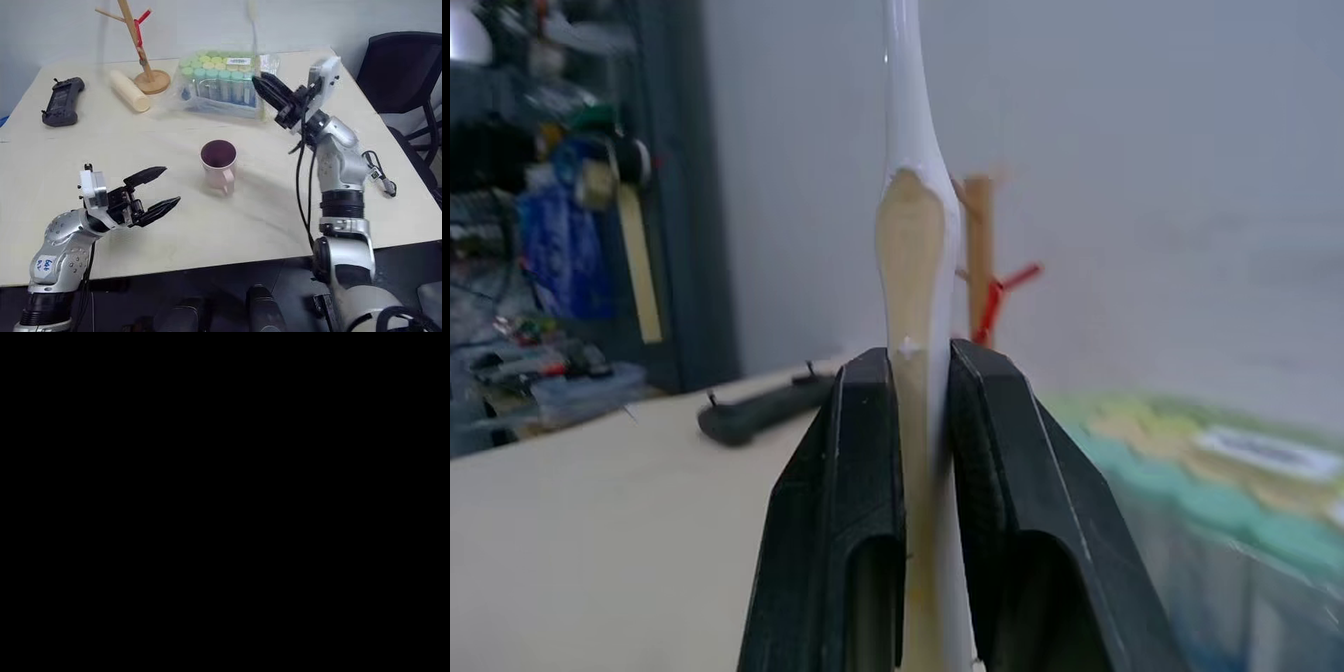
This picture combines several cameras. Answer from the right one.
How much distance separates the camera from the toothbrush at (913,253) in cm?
8.8
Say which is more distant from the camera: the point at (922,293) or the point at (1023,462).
point at (922,293)
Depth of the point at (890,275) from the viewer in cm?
8.9
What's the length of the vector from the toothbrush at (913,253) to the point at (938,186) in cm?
1.2
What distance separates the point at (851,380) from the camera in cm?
7.8
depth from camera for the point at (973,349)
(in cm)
8.9
